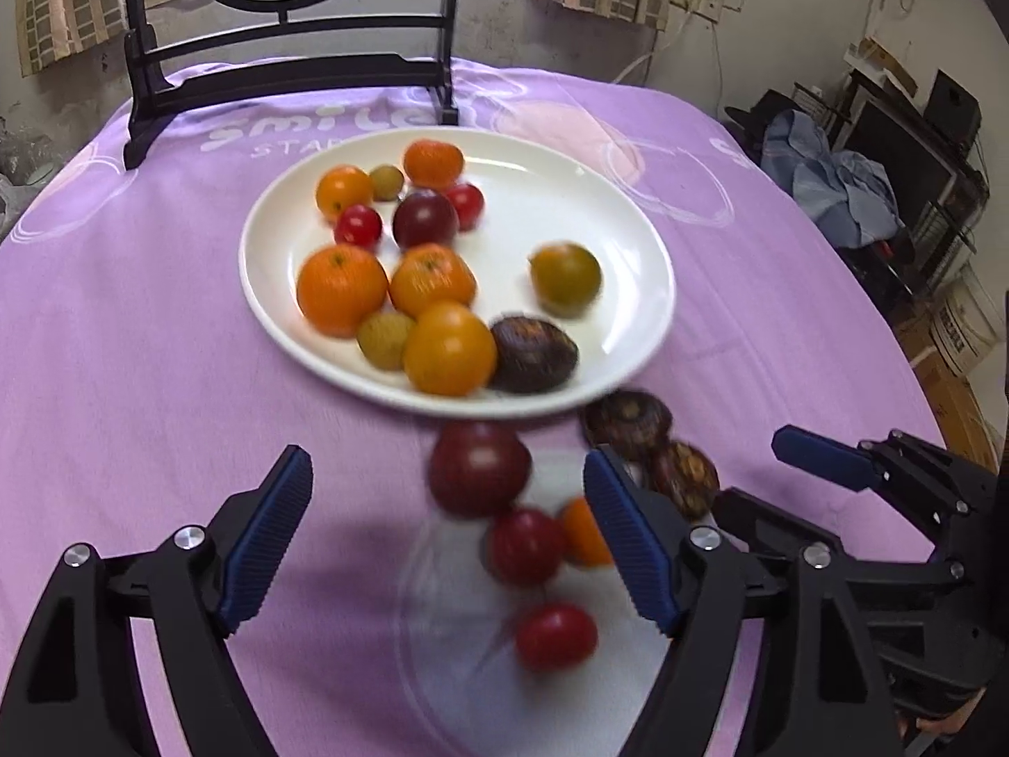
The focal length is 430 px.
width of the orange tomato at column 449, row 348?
I'd say 3.7 cm.
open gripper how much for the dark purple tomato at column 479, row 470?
About 3.9 cm, judging by the image.
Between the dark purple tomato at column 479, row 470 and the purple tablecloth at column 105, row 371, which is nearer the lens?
That would be the dark purple tomato.
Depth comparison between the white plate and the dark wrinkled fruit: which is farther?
I'd go with the white plate.
